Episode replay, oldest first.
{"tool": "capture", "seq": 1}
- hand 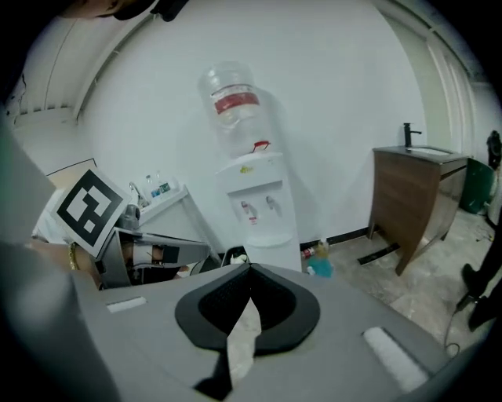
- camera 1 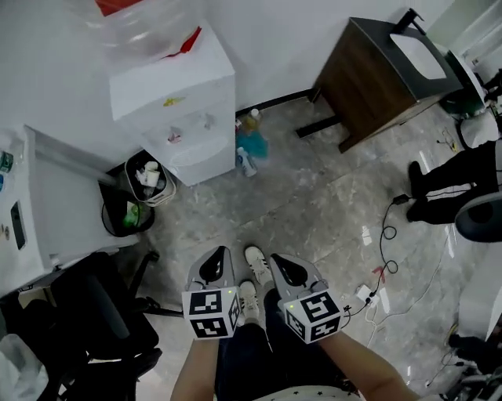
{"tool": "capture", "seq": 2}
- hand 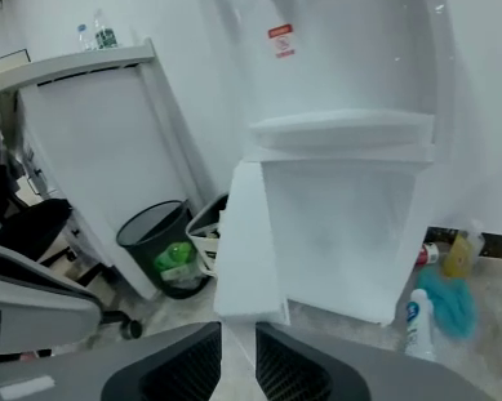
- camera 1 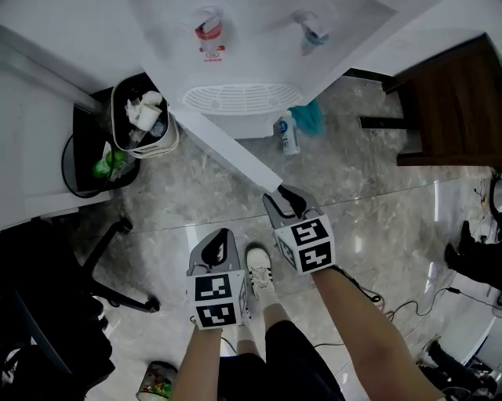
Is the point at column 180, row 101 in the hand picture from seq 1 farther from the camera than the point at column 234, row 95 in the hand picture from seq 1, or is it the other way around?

point at column 180, row 101 in the hand picture from seq 1

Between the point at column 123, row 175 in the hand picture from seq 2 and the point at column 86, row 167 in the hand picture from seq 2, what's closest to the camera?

point at column 86, row 167 in the hand picture from seq 2

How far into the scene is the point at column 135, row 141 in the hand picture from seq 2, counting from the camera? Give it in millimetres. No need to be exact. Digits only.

591

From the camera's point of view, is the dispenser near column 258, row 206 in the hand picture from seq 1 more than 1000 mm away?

Nope

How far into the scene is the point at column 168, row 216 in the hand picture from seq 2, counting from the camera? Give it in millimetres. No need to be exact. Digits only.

727

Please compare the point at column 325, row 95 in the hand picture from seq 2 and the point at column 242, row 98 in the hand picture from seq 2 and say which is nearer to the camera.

point at column 325, row 95 in the hand picture from seq 2

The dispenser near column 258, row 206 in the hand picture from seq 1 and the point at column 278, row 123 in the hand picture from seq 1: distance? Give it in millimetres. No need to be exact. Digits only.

469

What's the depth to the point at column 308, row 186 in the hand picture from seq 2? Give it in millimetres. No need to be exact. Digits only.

286

